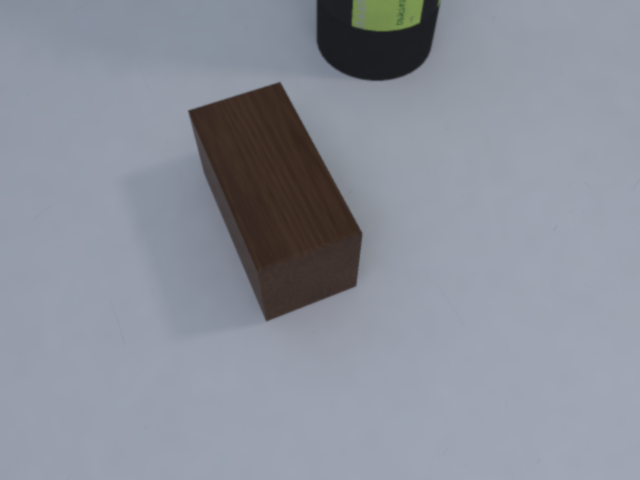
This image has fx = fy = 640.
Operator: Give me the range from the camera to point <280, 337>. A rough figure will do.
Robot: 31 centimetres.
Operator: What's the camera depth reading for the block at <277, 200>? A rough figure will do.
Robot: 29 centimetres.
Operator: At what distance from the camera does point <162, 252> appear? A rough figure will do.
Robot: 34 centimetres.
Operator: Give me the range from the camera to point <269, 114>. A rough figure will do.
Robot: 31 centimetres.
Operator: How far is the block at <277, 200> located from point <280, 337>? A rough figure will do.
Robot: 7 centimetres.
Operator: camera to point <230, 79> distance pls
A rough figure will do.
Robot: 40 centimetres.
Operator: is point <199, 460> nearer to camera compared to point <373, 33>
Robot: Yes.
Operator: Depth to point <310, 190>, please. A rough figure will do.
Robot: 29 centimetres.
